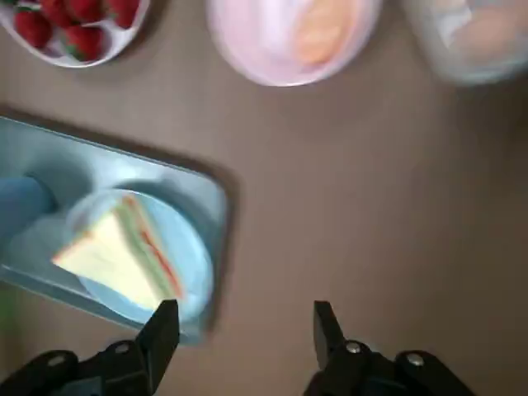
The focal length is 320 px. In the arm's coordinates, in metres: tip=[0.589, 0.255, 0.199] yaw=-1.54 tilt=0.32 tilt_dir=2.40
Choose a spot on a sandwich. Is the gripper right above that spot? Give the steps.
Sandwich: at (124, 256)
Where the gripper would land: (299, 190)
Offset right in the picture ≈ -0.168 m
Offset up in the picture ≈ -0.060 m
Picture right, in the arm's axes = (cos(yaw), sin(yaw)) = (cos(-1.54), sin(-1.54)) = (0.031, -1.000)
Picture up, in the arm's axes = (-sin(yaw), cos(yaw)) = (1.000, 0.031)
Move = offset right × picture right + offset up × picture up = -0.168 × (0.031, -1.000) + (-0.060) × (1.000, 0.031) = (-0.065, 0.166) m
New position = tip + move = (0.589, 0.255) + (-0.065, 0.166) = (0.524, 0.421) m
Length of the move = √((-0.065)² + 0.166²) = 0.178 m
Lined up (within 0.02 m)? 0.178 ≥ 0.02, so no
